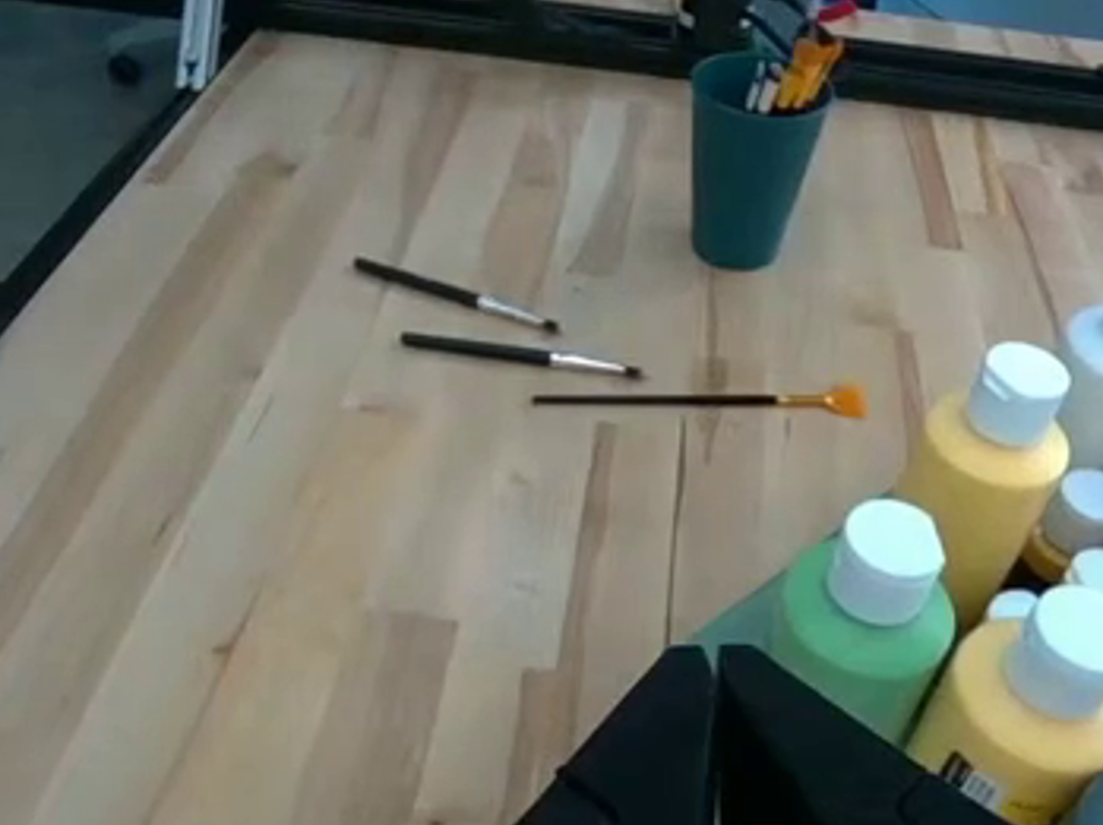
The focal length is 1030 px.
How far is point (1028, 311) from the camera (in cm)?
63.3
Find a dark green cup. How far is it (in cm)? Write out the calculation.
Position in the image: (750, 150)
Edges: (693, 159), (810, 159)
Size in pixels = 810 - 693 = 117 px
Actual size ≈ 6.6 cm
Distance = focal length × actual size / size in pixels = 1030 × 6.6 / 117 = 58.1 cm
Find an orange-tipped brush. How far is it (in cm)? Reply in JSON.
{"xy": [842, 399], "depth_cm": 55.8}
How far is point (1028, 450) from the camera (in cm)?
32.9
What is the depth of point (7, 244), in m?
1.941
